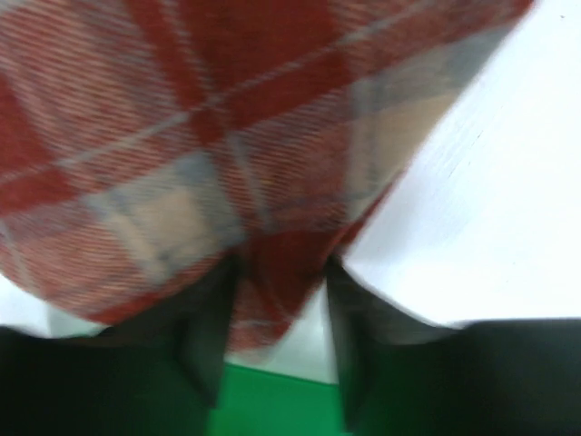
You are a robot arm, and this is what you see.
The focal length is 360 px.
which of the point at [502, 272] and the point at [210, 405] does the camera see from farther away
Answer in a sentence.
It's the point at [502, 272].
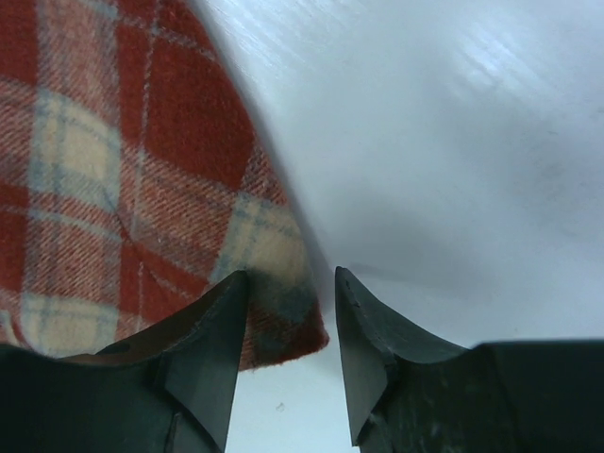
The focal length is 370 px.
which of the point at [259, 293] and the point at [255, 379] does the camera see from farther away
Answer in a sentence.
It's the point at [255, 379].
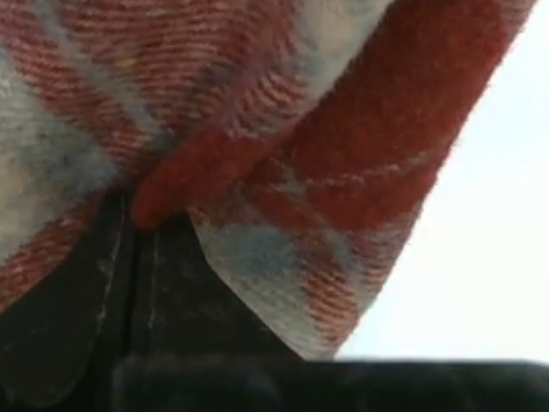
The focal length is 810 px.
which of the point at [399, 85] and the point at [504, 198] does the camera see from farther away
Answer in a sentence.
It's the point at [504, 198].
